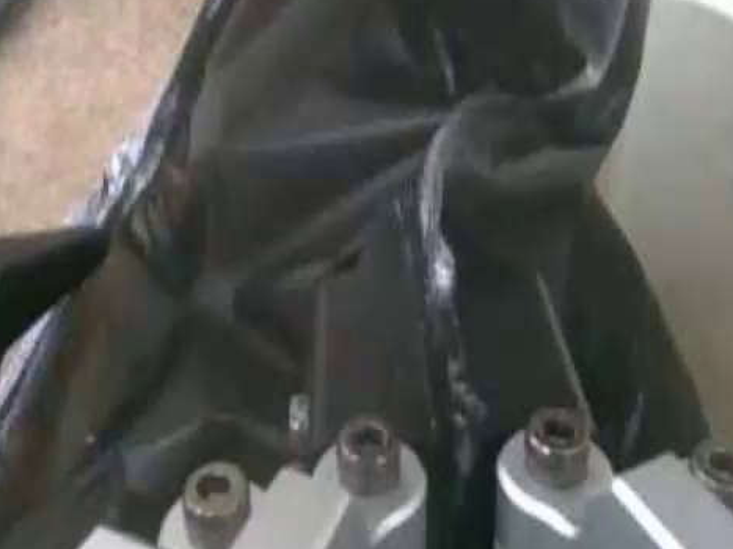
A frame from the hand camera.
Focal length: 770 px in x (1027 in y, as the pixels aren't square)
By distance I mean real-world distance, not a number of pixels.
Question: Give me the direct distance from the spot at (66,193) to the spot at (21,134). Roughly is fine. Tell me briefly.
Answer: approx 8cm

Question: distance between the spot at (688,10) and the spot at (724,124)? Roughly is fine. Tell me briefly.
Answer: Around 3cm.

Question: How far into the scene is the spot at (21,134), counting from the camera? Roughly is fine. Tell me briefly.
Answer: About 66cm from the camera.

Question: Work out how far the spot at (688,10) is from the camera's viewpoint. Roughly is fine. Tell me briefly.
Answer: 23cm from the camera.

